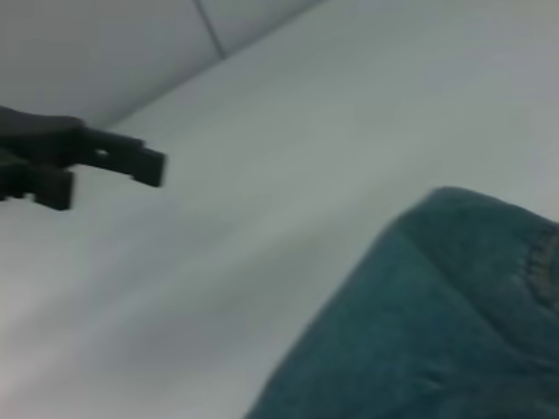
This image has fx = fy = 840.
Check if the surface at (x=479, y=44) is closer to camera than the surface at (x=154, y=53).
yes
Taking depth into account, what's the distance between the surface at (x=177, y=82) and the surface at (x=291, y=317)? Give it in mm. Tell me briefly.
456 mm or so.
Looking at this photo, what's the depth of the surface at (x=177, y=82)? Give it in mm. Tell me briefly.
Approximately 879 mm.
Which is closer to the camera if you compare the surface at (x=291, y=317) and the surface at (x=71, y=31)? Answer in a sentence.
The surface at (x=291, y=317) is nearer the lens.
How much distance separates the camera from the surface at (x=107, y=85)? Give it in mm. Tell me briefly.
Looks like 850 mm.
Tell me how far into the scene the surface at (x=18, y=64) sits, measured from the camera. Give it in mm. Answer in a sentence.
It's about 804 mm away.
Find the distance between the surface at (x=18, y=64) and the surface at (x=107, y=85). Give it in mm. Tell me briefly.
Somewhere around 89 mm.
